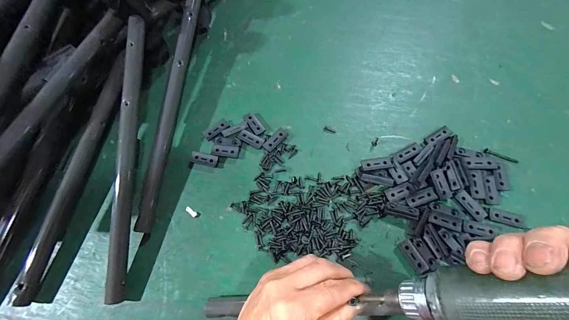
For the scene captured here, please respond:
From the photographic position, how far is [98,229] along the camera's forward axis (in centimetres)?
32.5

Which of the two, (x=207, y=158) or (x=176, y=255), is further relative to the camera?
(x=207, y=158)

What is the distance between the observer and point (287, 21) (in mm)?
427

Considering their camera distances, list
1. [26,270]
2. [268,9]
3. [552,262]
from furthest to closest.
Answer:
[268,9], [26,270], [552,262]

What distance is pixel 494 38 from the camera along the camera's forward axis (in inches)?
15.65

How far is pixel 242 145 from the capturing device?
13.70 inches

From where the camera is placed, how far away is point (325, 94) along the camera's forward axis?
375mm

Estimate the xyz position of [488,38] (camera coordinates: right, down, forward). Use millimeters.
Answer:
(301, -180, 399)

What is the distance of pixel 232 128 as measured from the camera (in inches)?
13.93

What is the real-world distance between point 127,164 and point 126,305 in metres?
0.151

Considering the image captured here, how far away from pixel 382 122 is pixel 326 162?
9.5 cm

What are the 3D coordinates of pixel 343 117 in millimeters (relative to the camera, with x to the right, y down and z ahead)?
(79, -57, 361)

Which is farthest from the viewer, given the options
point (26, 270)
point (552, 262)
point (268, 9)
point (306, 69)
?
point (268, 9)

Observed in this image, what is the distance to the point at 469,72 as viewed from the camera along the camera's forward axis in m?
0.380

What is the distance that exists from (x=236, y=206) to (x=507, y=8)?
0.509 metres

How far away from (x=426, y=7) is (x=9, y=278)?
26.23 inches

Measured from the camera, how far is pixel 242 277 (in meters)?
0.295

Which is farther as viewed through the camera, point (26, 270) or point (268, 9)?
point (268, 9)

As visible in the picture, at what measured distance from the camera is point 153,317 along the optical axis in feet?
0.933

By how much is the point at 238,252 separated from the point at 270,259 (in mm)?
38

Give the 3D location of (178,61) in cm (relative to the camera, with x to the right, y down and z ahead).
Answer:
(-13.7, -12.6, 34.6)

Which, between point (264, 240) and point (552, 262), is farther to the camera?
point (264, 240)

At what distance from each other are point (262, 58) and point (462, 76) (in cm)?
28.4
